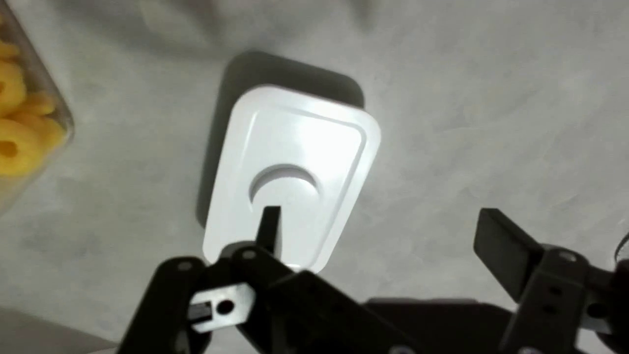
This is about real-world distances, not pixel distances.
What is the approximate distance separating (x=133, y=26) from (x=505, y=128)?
28.8cm

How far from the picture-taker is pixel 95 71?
0.24 metres

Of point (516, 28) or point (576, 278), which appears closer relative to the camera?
point (576, 278)

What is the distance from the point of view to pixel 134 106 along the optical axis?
253 mm

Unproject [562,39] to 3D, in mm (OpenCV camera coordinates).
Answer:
(184, -104, 270)

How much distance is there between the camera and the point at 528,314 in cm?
8.1

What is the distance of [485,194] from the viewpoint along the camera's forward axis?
1.105ft

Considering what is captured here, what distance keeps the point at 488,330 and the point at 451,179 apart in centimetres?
25.2

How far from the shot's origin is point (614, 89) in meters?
0.30

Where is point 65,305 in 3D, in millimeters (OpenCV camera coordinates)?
(-239, 121, 345)

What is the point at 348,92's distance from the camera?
26.8cm

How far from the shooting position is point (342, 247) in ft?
1.14

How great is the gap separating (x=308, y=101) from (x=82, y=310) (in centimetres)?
31.0

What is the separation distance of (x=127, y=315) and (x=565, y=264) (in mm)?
382

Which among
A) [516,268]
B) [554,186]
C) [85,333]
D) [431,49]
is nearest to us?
[516,268]

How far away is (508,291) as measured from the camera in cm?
13.5

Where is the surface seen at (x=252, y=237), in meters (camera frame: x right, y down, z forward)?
(-0.051, 0.047, 0.290)

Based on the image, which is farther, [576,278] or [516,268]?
[516,268]

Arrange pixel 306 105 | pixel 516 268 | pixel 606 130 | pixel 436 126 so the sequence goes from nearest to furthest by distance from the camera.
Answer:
pixel 516 268
pixel 306 105
pixel 436 126
pixel 606 130

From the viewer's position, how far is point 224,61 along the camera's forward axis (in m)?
0.25

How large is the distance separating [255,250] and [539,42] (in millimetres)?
270

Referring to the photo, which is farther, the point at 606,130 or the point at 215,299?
the point at 606,130

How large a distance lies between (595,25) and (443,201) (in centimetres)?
17.4
